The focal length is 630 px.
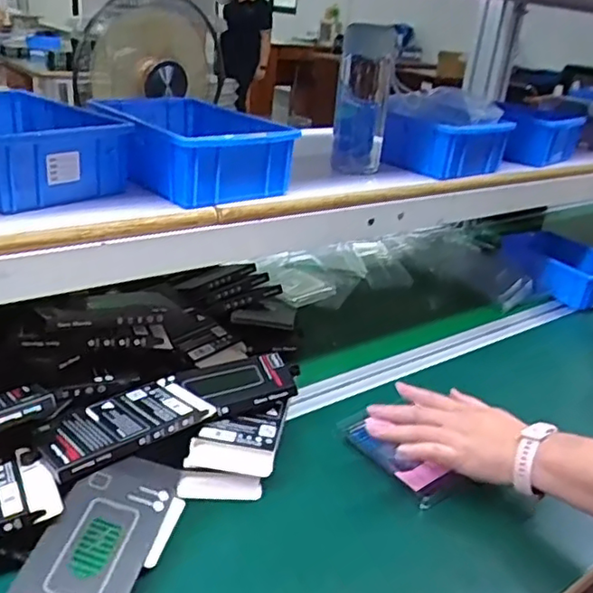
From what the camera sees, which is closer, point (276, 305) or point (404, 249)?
point (276, 305)

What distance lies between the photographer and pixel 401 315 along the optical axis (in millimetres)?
1028

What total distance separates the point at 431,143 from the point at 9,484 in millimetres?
570

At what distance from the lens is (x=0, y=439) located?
52.0 cm

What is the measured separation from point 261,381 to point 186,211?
18.6 centimetres

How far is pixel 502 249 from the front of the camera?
113.2 cm

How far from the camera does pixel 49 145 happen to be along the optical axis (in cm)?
50.4

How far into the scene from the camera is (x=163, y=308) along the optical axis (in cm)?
67.7

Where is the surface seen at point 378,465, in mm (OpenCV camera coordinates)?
(81, 167, 619)

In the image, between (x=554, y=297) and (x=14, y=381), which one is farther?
(x=554, y=297)

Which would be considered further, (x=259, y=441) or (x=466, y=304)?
(x=466, y=304)

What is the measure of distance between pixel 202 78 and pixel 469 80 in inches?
28.01

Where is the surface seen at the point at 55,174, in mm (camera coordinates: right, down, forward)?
(-200, -101, 520)

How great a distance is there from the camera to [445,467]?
58.9 cm

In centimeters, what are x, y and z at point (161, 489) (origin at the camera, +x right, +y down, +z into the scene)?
(-11.1, 15.9, 51.6)

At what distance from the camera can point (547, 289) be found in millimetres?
1038

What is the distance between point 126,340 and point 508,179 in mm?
519

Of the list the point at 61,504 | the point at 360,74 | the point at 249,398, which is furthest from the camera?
the point at 360,74

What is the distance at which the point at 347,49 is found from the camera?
694 millimetres

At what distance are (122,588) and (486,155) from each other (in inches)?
25.12

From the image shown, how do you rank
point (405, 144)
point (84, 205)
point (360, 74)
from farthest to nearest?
1. point (405, 144)
2. point (360, 74)
3. point (84, 205)

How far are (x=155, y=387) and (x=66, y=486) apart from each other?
0.145m

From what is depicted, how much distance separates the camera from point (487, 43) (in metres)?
1.276
